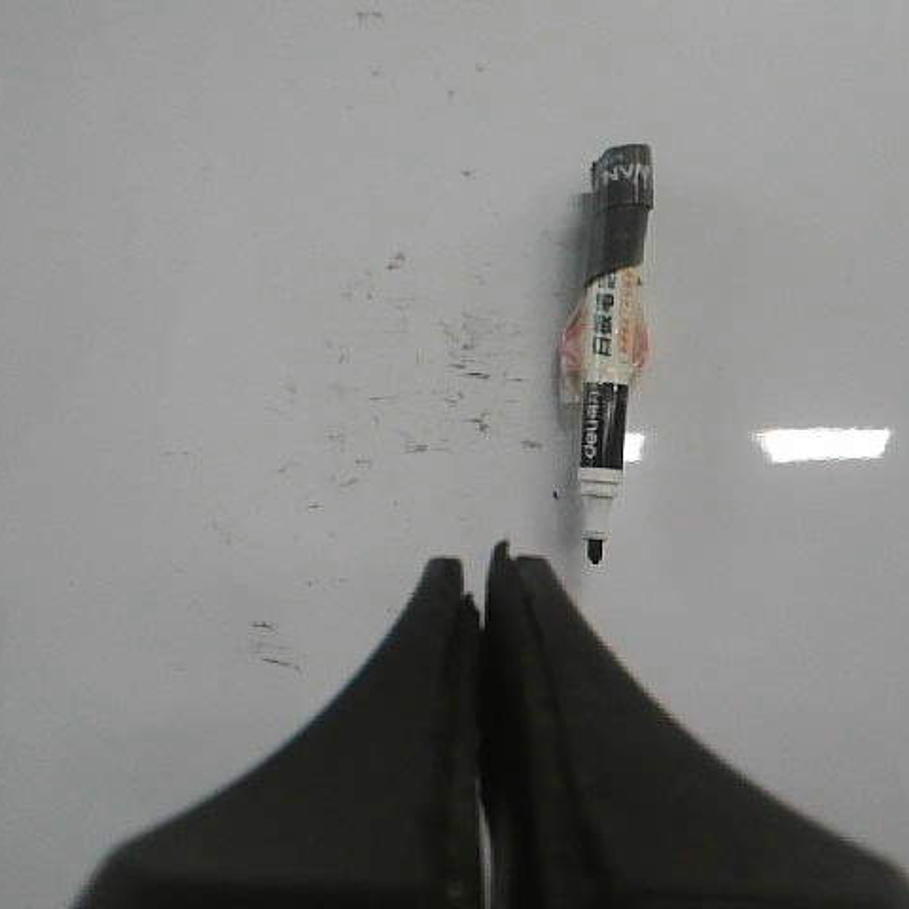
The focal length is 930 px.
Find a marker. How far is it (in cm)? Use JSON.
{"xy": [610, 330], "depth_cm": 30.9}
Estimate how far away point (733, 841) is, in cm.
6.0
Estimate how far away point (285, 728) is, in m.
0.321
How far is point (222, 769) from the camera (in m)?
0.319
